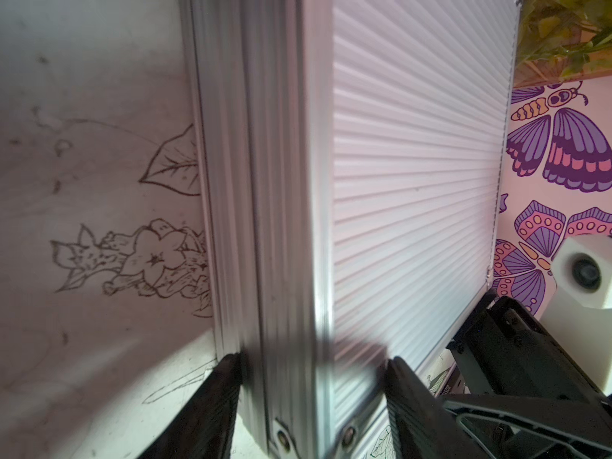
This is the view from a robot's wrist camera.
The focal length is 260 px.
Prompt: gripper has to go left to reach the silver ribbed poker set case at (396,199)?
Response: No.

